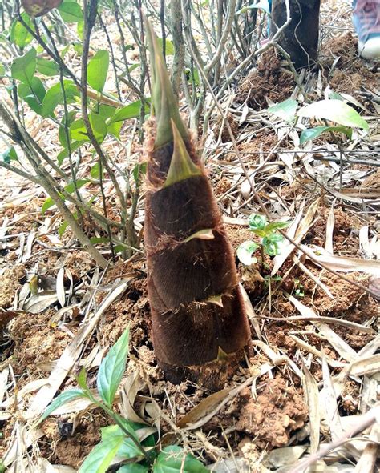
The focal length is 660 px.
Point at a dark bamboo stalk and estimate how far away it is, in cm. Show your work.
Pixel: (186, 253)
Edges: (147, 26), (212, 387)
Apparent span = √((212 - 147)² + (387 - 26)²) = 367 px
Real span ≈ 32.5 cm
Depth = focal length × real span / apparent span = 660 × 32.5 / 367 = 58.4 cm
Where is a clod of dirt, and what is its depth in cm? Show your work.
Pixel: (273, 414)
Edges: (252, 434), (297, 391)
Apparent span = √((297 - 252)² + (434 - 391)²) = 62 px
Real span ≈ 5.8 cm
Depth = focal length × real span / apparent span = 660 × 5.8 / 62 = 61.7 cm
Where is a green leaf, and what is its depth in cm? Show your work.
Pixel: (113, 369)
Edges: (103, 400), (128, 326)
Apparent span = √((128 - 103)² + (400 - 326)²) = 78 px
Real span ≈ 7.0 cm
Depth = focal length × real span / apparent span = 660 × 7.0 / 78 = 59.2 cm
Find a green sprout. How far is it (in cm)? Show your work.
Pixel: (265, 242)
Edges: (242, 262), (276, 222)
Apparent span = √((276 - 242)² + (262 - 222)²) = 52 px
Real span ≈ 5.8 cm
Depth = focal length × real span / apparent span = 660 × 5.8 / 52 = 73.6 cm
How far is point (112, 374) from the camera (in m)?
0.59
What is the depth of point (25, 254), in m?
0.93
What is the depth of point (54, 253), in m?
0.92
